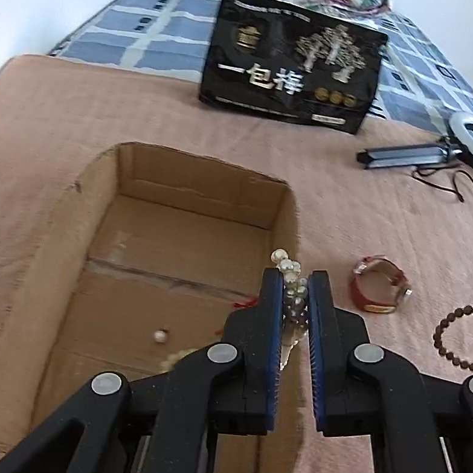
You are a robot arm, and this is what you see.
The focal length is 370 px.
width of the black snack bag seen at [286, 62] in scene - 149 mm
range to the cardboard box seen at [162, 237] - 309 mm
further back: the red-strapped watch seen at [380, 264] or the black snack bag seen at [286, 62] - the black snack bag
